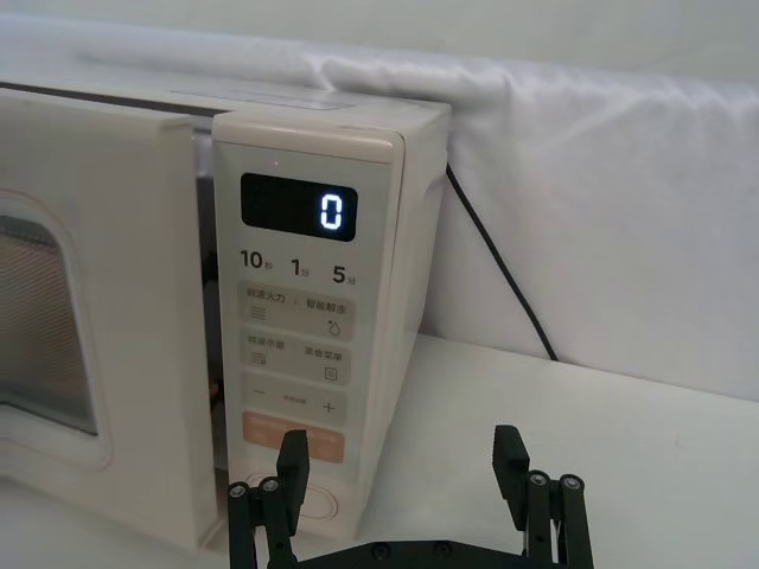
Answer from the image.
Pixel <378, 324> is 16.7cm above the tabletop.
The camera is 27.2cm above the tabletop.
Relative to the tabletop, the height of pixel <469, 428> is 0.0cm.
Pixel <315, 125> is 25.2cm above the tabletop.
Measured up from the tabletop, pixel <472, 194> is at 17.4cm.
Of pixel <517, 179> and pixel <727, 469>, pixel <517, 179> is higher.
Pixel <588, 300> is 8.1cm above the tabletop.
